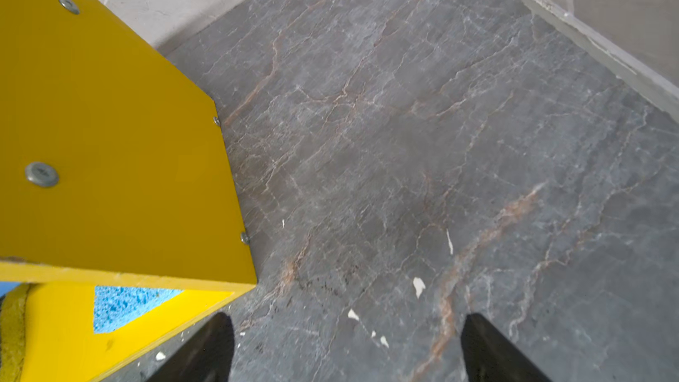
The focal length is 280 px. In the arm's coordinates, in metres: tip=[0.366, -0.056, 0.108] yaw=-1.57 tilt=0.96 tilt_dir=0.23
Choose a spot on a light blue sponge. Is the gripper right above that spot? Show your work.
Light blue sponge: pixel (122, 304)
Where the gripper would land: (398, 321)
Offset right in the image ≈ -0.211 m
Offset up in the image ≈ 0.008 m
Image right, in the arm's axes = (cos(yaw), sin(yaw)) = (cos(-1.57), sin(-1.57)) = (0.001, -1.000)
Image up, in the arm's axes = (-sin(yaw), cos(yaw)) = (1.000, 0.001)
Move = offset right × image right + offset up × image up = -0.211 × (0.001, -1.000) + 0.008 × (1.000, 0.001) = (0.008, 0.211) m
New position = tip + move = (0.366, -0.056) + (0.008, 0.211) = (0.374, 0.155) m
Distance to move = √(0.008² + 0.211²) = 0.211 m
Lined up (within 0.02 m)? 0.211 ≥ 0.02, so no
